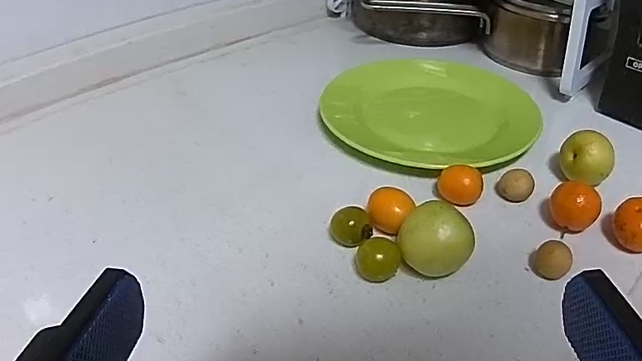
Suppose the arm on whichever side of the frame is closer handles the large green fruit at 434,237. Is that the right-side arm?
yes

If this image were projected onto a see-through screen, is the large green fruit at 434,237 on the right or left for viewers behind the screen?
left

